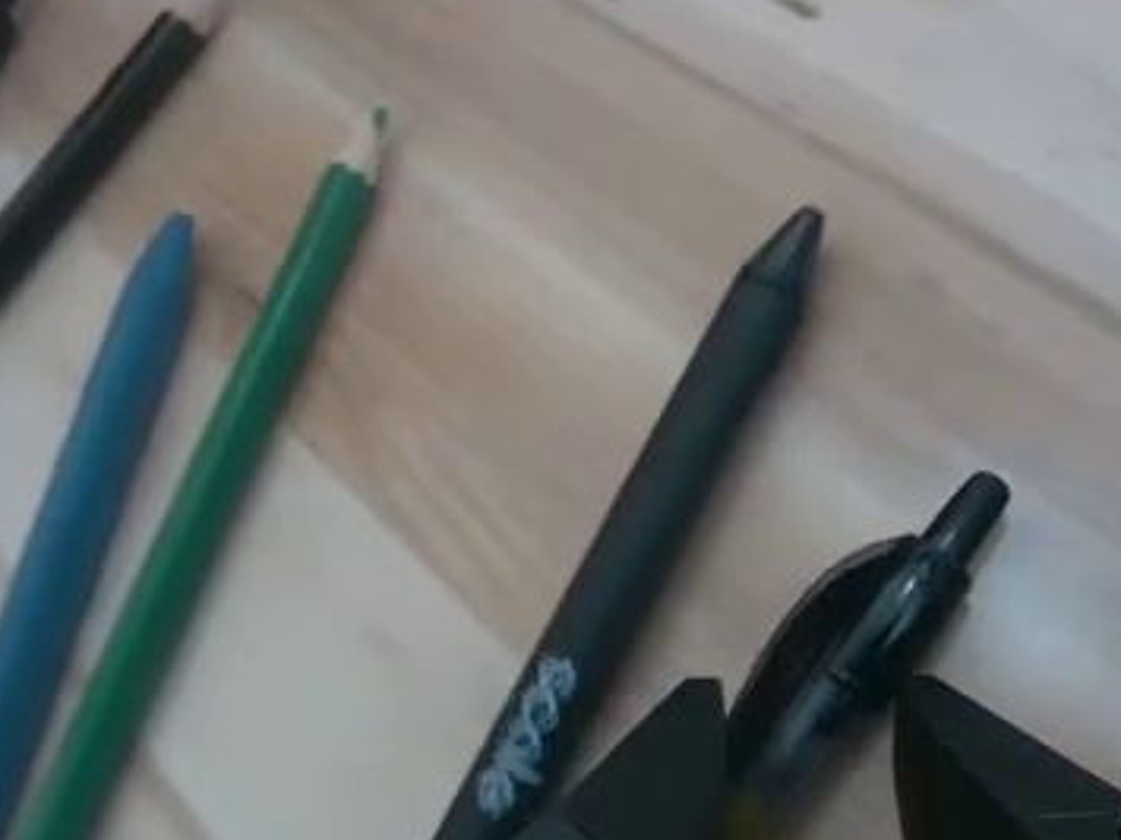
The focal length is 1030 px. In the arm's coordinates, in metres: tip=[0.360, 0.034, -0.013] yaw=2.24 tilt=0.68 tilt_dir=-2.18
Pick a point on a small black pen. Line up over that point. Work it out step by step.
Small black pen: pixel (866, 645)
Spot straight below the gripper: (814, 709)
Gap right in the picture ≈ 0.006 m
Gap up in the picture ≈ 0.006 m
Picture right, in the arm's axes = (cos(yaw), sin(yaw)) = (cos(2.24), sin(2.24)) = (-0.620, 0.784)
Picture up, in the arm's axes = (-sin(yaw), cos(yaw)) = (-0.784, -0.620)
Move = gap right × picture right + gap up × picture up = 0.006 × (-0.620, 0.784) + 0.006 × (-0.784, -0.620) = (-0.008, 0.001) m
Goal = tip + move = (0.360, 0.034) + (-0.008, 0.001) = (0.352, 0.035) m
Distance to move = √((-0.008)² + 0.001²) = 0.008 m
Lined up already (within 0.02 m)? 0.008 < 0.02, so yes
